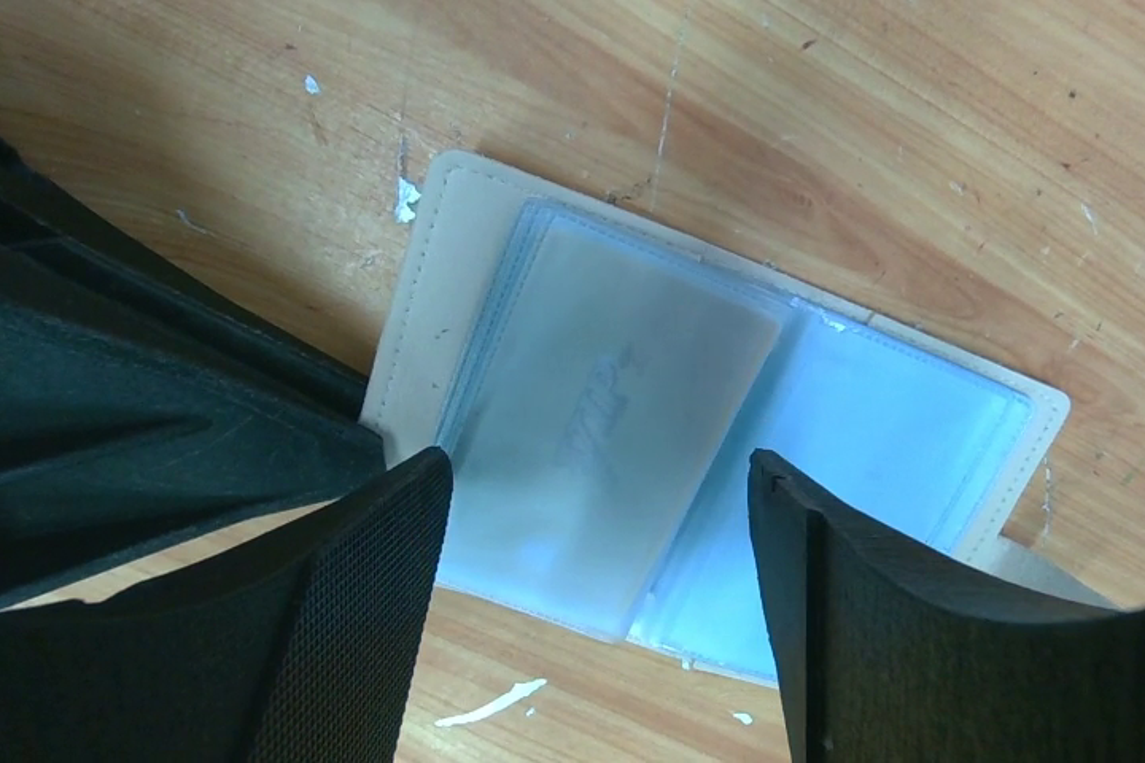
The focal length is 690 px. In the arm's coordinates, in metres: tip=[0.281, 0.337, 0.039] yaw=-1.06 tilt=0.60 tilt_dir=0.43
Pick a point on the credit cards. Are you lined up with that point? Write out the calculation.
Credit cards: at (611, 398)
Where the gripper would land if it went straight down: (598, 457)
Offset right in the picture ≈ 0.002 m
Offset up in the picture ≈ 0.015 m
Picture right, in the arm's axes = (cos(yaw), sin(yaw)) = (cos(-1.06), sin(-1.06)) = (0.489, -0.872)
Picture up, in the arm's axes = (-sin(yaw), cos(yaw)) = (0.872, 0.489)
Move = offset right × picture right + offset up × picture up = 0.002 × (0.489, -0.872) + 0.015 × (0.872, 0.489) = (0.014, 0.006) m
Goal = tip + move = (0.281, 0.337) + (0.014, 0.006) = (0.295, 0.343) m
Distance to move = √(0.014² + 0.006²) = 0.015 m
Lined up (within 0.02 m)? 0.015 < 0.02, so yes
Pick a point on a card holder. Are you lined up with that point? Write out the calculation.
Card holder: at (436, 255)
Where the gripper would land if it went straight down: (598, 457)
Offset right in the picture ≈ -0.033 m
Offset up in the picture ≈ 0.046 m
Picture right, in the arm's axes = (cos(yaw), sin(yaw)) = (cos(-1.06), sin(-1.06)) = (0.489, -0.872)
Picture up, in the arm's axes = (-sin(yaw), cos(yaw)) = (0.872, 0.489)
Move = offset right × picture right + offset up × picture up = -0.033 × (0.489, -0.872) + 0.046 × (0.872, 0.489) = (0.024, 0.051) m
Goal = tip + move = (0.281, 0.337) + (0.024, 0.051) = (0.305, 0.388) m
Distance to move = √(0.024² + 0.051²) = 0.056 m
Lined up (within 0.02 m)? 0.056 ≥ 0.02, so no
